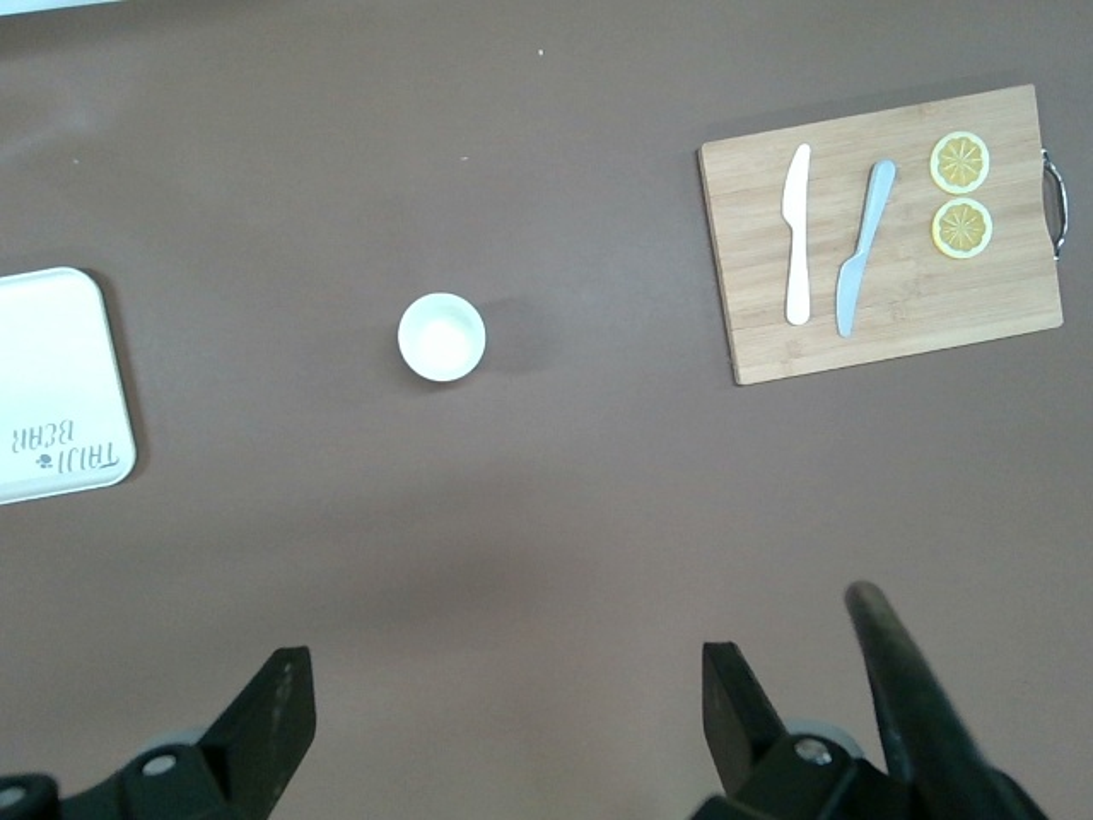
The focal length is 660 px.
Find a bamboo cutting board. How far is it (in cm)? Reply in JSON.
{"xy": [883, 231], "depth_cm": 63.8}
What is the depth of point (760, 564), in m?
0.674
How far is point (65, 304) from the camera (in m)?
0.654
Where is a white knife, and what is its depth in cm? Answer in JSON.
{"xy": [796, 234], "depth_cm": 63.6}
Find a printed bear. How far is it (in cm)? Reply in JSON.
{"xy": [45, 462], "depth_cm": 66.3}
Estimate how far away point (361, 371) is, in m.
0.660
